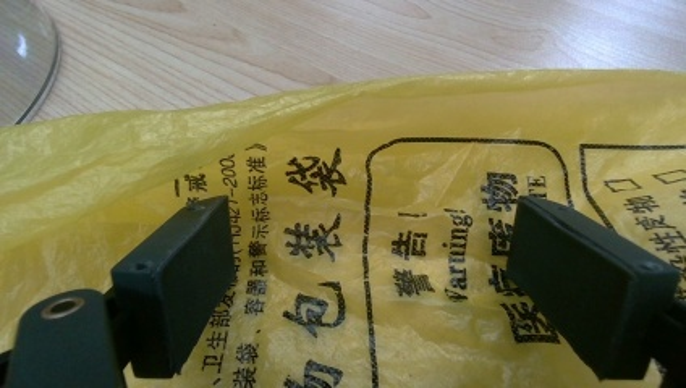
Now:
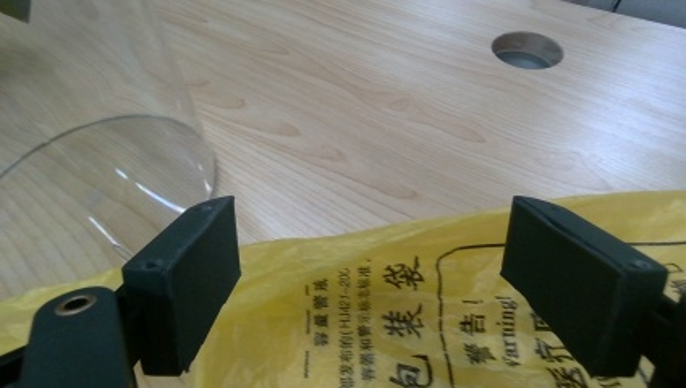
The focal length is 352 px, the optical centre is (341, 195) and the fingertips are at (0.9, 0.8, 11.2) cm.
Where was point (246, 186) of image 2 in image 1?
[101, 74]
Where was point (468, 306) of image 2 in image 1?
[405, 220]
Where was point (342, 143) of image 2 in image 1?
[241, 20]
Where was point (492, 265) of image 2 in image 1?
[444, 168]
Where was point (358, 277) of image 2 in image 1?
[248, 172]
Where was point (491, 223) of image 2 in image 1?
[446, 98]
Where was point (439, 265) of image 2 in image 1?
[370, 164]
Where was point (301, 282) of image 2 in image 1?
[166, 176]
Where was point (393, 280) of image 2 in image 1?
[302, 180]
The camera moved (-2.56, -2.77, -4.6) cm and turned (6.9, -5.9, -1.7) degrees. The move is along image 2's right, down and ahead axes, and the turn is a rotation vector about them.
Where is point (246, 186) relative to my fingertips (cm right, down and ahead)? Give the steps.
In image 1: (101, 74)
Lens distortion: small
With the camera's turn undone = (101, 74) rotated by (-6.9, 5.9, 1.7) degrees = (160, 120)
Disparity in x = 160 - 246 = -86 px
Pixels from centre = 160 - 341 = -181 px
Depth = (focal length * move right - pixels from centre * move ahead) / disparity = (352 * (-2.56) - (-181) * (-4.6)) / (-86) = (-901.12 - 832.6) / (-86) = -1733.72 / (-86) = 20.2 cm
Right of the camera = (x - centre x) * depth / focal length = (246 - 341) * 20.2 / 352 = -5.5 cm
Down from the camera = (y - centre y) * depth / focal length = (186 - 195) * 20.2 / 352 = -0.5 cm
From the fingertips = (right, down, depth) - fingertips = (-5.5, -0.5, 20.2) - (0.9, 0.8, 11.2) = (-6.4, -1.3, 9.0) cm
Between the fingers? no
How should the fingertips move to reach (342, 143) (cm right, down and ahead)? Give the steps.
In image 1: (241, 20)
Lens distortion: small
With the camera's turn undone = (241, 20) rotated by (-6.9, 5.9, 1.7) degrees = (287, 71)
Disparity in y = 71 - 143 = -72 px
Pixels from centre = 71 - 195 = -124 px
Depth = (focal length * move down - pixels from centre * move ahead) / disparity = (352 * (-2.77) - (-124) * (-4.6)) / (-72) = (-975.04 - 570.4) / (-72) = -1545.44 / (-72) = 21.5 cm
Right of the camera = (x - centre x) * depth / focal length = (342 - 341) * 21.5 / 352 = 0.1 cm
Down from the camera = (y - centre y) * depth / focal length = (143 - 195) * 21.5 / 352 = -3.2 cm
From the fingertips = (right, down, depth) - fingertips = (0.1, -3.2, 21.5) - (0.9, 0.8, 11.2) = (-0.8, -4.0, 10.3) cm
Between the fingers? no
